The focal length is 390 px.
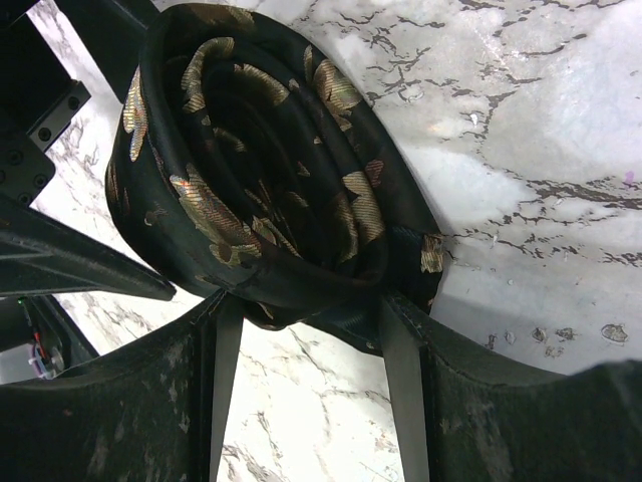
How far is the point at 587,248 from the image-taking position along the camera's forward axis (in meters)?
0.108

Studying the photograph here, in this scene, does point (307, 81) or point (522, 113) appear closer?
point (522, 113)

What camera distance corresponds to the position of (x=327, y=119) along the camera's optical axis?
138mm

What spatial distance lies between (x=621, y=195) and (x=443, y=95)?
0.185ft

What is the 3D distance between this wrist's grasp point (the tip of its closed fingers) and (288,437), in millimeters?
112

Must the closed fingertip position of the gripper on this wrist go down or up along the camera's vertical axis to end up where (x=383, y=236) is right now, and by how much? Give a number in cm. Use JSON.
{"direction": "up", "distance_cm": 2.2}

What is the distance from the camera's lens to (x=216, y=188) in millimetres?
111

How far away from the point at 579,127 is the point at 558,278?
0.139 ft

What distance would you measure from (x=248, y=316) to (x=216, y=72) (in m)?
0.085

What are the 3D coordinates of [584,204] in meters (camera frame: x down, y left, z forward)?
(-0.011, -0.071, 0.106)

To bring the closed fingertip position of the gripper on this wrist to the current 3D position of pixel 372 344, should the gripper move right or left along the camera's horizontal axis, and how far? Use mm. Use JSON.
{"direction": "right", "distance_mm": 25}

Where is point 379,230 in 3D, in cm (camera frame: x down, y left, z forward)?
(-0.5, -1.9, 13.4)

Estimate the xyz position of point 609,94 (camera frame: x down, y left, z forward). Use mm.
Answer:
(-37, -71, 97)

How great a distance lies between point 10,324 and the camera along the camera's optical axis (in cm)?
46.5

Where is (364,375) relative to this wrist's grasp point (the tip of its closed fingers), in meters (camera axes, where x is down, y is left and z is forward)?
(0.038, -0.023, 0.022)

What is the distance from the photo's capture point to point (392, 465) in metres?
0.173

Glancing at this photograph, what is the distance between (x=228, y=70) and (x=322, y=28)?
42mm

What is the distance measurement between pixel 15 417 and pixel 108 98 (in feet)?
0.868

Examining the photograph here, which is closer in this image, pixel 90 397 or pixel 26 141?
pixel 90 397

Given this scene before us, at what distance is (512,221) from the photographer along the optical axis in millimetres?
118

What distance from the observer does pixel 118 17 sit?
141 millimetres

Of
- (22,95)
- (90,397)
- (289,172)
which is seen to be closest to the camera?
(90,397)

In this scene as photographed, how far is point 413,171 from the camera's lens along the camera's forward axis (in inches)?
5.31

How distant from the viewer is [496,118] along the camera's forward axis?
0.376 ft

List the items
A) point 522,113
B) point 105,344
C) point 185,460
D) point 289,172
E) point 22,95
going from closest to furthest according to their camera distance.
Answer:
1. point 185,460
2. point 522,113
3. point 289,172
4. point 22,95
5. point 105,344

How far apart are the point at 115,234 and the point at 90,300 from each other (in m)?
0.111
